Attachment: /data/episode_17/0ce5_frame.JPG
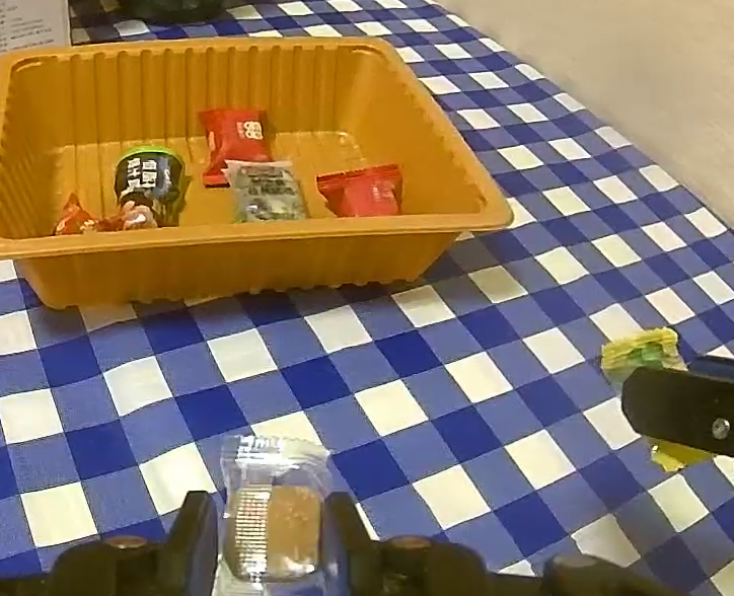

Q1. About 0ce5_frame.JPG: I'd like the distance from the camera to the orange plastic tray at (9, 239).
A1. 31.0 cm

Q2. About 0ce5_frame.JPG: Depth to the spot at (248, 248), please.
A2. 36.5 cm

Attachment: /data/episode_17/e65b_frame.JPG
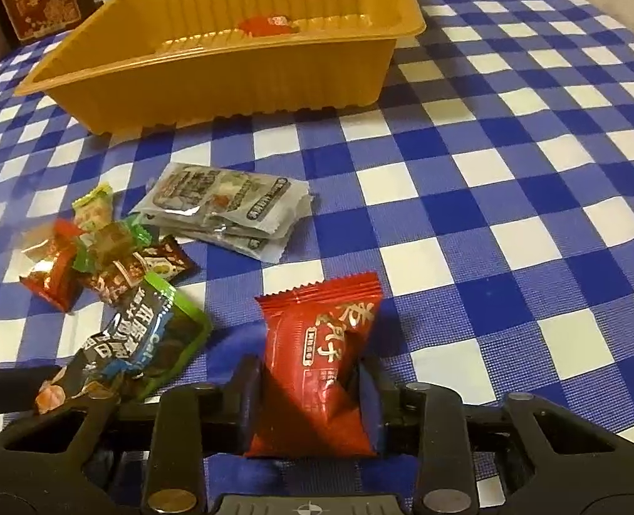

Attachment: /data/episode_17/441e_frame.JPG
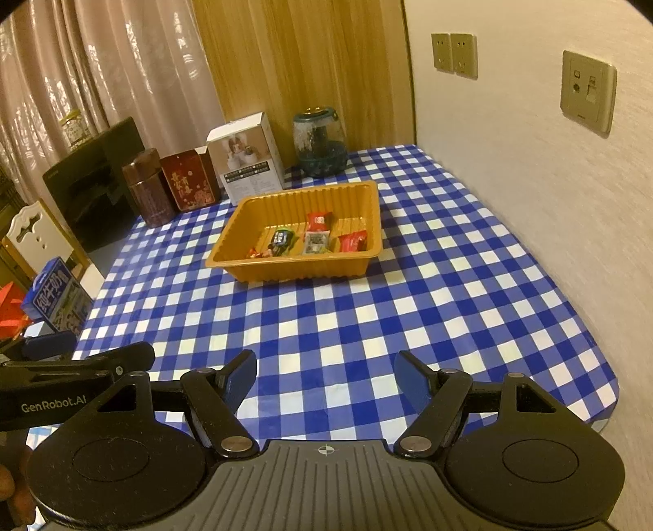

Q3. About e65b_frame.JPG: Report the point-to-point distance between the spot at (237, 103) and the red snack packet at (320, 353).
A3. 20.9 cm

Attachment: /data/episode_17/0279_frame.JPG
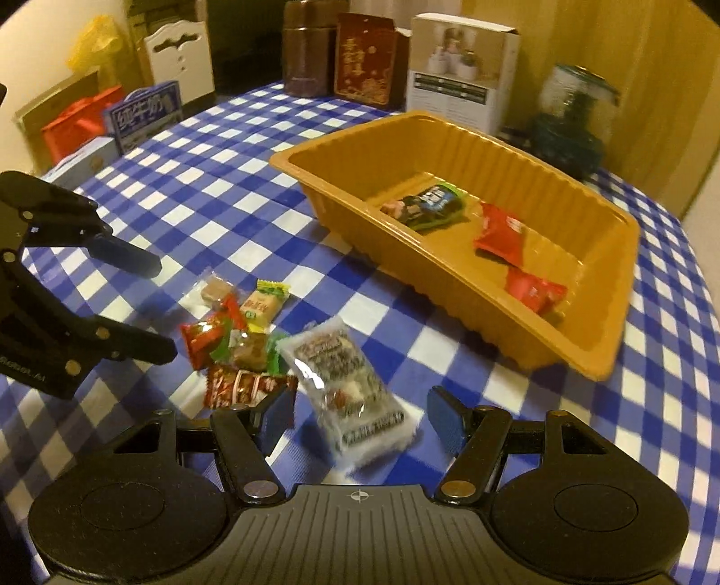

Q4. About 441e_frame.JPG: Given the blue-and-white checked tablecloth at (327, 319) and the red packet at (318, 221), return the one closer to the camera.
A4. The blue-and-white checked tablecloth

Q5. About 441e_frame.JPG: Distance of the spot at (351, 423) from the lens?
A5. 30.6 cm

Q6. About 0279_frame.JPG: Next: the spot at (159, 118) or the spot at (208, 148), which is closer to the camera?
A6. The spot at (208, 148)

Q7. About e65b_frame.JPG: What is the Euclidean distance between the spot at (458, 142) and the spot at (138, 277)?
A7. 18.7 cm

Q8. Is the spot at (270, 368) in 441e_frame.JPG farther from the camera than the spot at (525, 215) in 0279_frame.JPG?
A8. Yes

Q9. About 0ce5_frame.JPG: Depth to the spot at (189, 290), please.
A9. 38.5 cm

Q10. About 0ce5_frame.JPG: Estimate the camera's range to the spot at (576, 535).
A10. 32.9 cm

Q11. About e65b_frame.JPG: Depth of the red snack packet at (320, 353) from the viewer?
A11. 13.3 cm

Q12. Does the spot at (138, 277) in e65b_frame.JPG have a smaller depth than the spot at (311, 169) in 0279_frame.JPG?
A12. Yes

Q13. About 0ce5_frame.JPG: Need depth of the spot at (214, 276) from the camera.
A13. 37.7 cm

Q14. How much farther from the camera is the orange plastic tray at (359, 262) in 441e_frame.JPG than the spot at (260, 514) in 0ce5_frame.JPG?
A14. 28.9 cm

